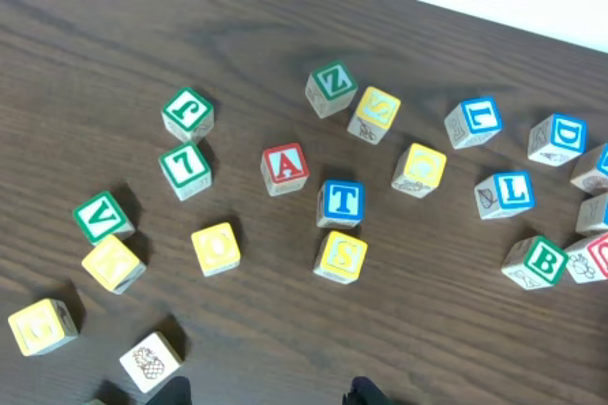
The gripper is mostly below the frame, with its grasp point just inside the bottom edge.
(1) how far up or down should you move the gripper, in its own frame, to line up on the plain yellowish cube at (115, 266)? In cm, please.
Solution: 7.9 cm down
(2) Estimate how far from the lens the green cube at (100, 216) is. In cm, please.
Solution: 32.1 cm
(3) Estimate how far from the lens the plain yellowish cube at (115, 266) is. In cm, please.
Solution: 31.4 cm
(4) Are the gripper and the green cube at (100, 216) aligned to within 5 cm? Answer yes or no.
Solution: no
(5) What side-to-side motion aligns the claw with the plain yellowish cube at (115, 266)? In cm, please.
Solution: 10.6 cm to the left
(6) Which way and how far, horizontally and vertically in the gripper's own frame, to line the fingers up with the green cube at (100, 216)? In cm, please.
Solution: 11.9 cm to the left and 5.0 cm down
